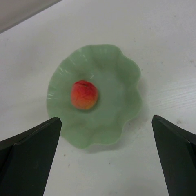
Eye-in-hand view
how far till the fingertips are even with the bowl at <114, 73>
(A) 21.0 centimeters (B) 33.4 centimeters (C) 84.4 centimeters (D) 53.1 centimeters
A
What lateral offset separates the peach at <84, 94> from the gripper's fingertips?
(A) left: 5.2 centimeters (B) right: 5.2 centimeters
A
How far in the gripper's pointing direction does the peach at <84, 94> lie beyond the fingertips?
(A) 8.1 centimeters (B) 15.2 centimeters
B
Quick one: is the bowl at <114, 73> leftward of the tool tip?
(A) Yes (B) No
B
